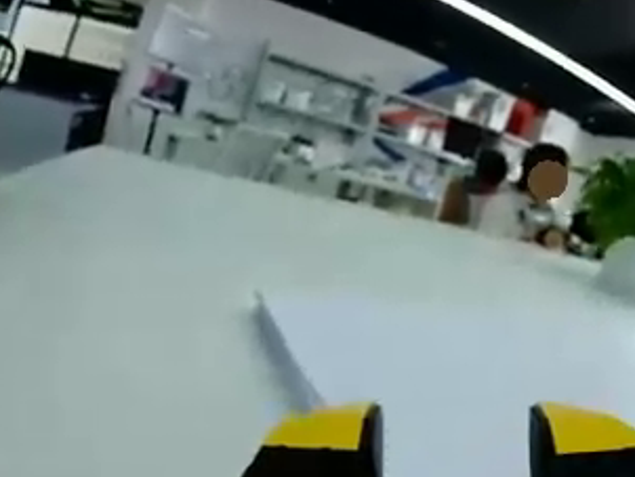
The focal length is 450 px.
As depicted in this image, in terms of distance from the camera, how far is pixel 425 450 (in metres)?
0.171

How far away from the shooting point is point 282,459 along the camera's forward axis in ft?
0.273

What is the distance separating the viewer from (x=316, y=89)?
5.238 metres

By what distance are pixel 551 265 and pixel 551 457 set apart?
1063 mm

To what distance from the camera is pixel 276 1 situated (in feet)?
16.085

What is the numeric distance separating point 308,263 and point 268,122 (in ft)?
16.147

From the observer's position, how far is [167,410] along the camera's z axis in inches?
7.32

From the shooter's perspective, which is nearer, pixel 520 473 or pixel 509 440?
pixel 520 473

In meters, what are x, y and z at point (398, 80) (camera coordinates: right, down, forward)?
(0.982, -2.045, 5.459)

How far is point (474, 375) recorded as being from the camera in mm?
259

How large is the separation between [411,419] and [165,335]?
0.495ft

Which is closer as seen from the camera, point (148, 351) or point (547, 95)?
point (148, 351)

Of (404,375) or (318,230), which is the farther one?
(318,230)

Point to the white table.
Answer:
[72, 339]

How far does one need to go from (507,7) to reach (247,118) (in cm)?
313.0

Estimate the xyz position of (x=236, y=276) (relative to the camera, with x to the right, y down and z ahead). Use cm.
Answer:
(-7.4, 3.3, 39.6)

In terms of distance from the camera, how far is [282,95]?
197.36 inches

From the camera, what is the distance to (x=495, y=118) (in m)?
5.487
